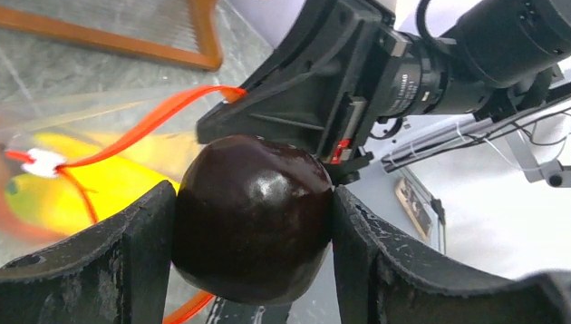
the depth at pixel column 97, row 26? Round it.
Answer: 49 cm from the camera.
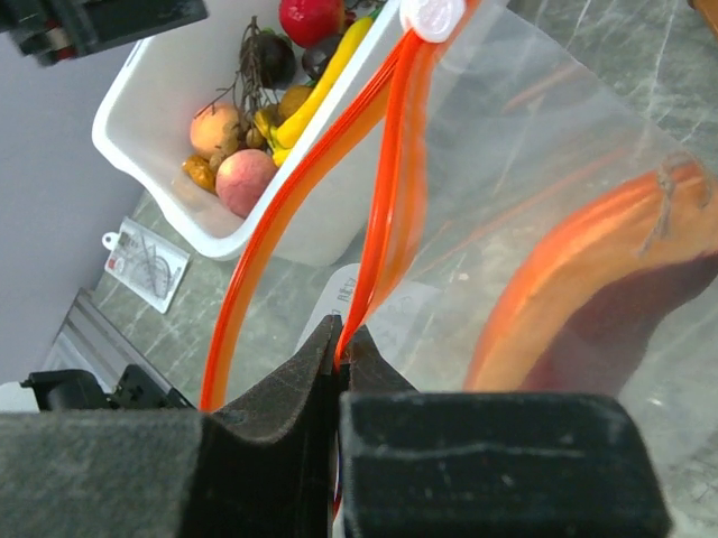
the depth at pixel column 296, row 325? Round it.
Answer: 50 cm from the camera.
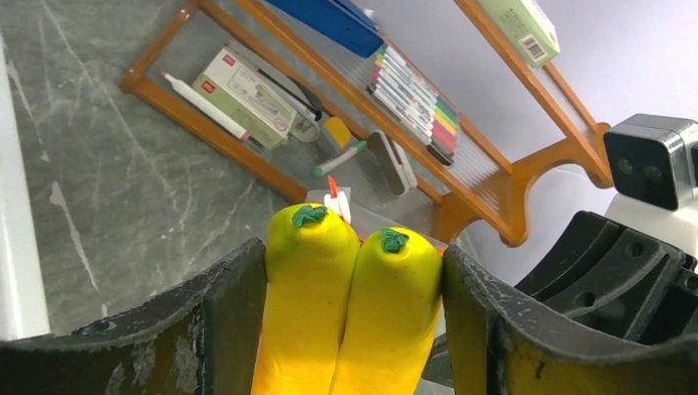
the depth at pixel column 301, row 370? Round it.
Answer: 14 cm from the camera.
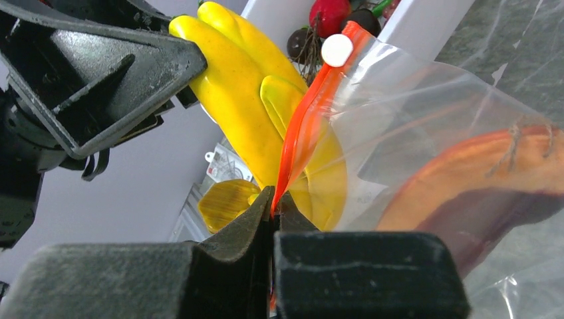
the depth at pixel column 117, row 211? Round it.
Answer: 66 cm from the camera.
